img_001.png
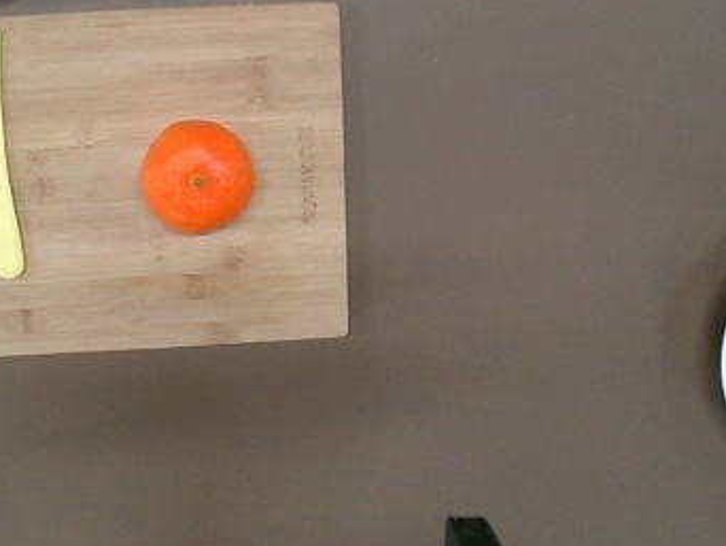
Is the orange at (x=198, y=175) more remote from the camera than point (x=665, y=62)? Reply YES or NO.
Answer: NO
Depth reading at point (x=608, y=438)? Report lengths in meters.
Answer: I'd estimate 0.678 metres.
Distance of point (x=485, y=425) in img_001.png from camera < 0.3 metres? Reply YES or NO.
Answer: NO
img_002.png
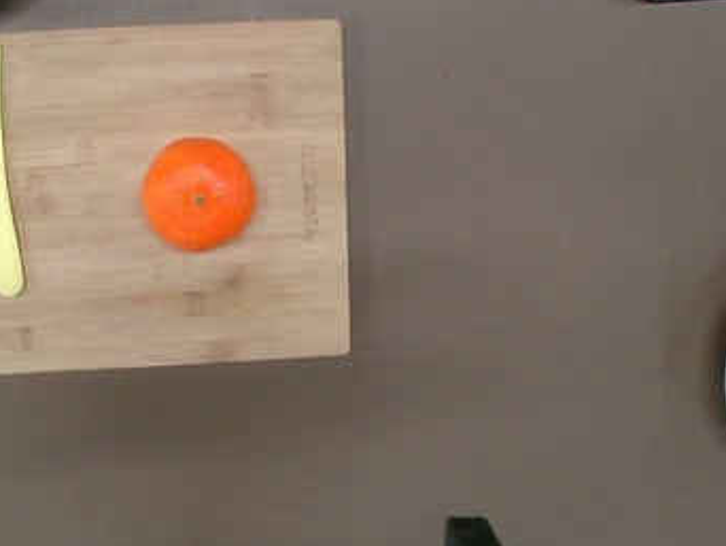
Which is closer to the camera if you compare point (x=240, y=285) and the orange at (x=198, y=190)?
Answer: Should be the orange at (x=198, y=190).
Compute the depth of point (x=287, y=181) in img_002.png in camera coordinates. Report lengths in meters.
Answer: Point (x=287, y=181) in img_002.png sits about 0.571 metres away.
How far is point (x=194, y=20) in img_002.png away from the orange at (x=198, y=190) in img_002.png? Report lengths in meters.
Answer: It comes to 0.130 metres.
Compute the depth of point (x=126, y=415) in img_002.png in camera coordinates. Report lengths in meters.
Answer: Close to 0.602 metres.
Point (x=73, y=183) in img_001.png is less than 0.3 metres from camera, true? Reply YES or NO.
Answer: NO
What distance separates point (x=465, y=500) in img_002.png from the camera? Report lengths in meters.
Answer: That's 0.663 metres.
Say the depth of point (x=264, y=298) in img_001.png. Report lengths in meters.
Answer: Estimated at 0.594 metres.
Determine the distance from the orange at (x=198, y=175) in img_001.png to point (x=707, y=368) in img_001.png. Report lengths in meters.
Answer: roughly 0.427 metres
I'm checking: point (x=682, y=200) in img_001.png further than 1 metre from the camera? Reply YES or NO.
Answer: NO
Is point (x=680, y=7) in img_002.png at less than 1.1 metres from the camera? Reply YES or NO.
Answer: YES
